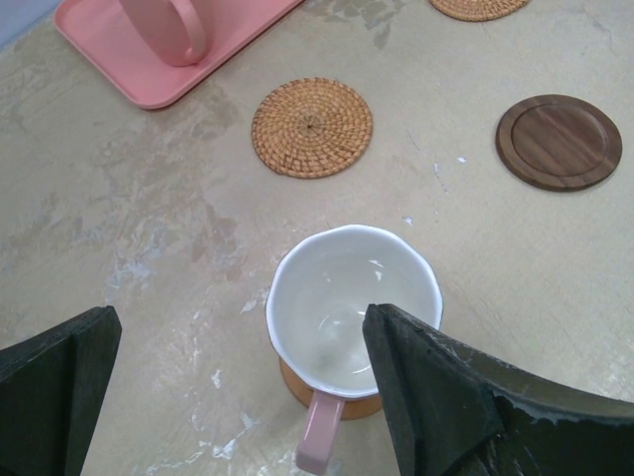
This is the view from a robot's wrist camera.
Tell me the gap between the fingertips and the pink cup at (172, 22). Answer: around 32.2cm
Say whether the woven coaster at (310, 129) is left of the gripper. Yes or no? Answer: no
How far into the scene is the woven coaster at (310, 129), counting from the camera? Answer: around 38.2cm
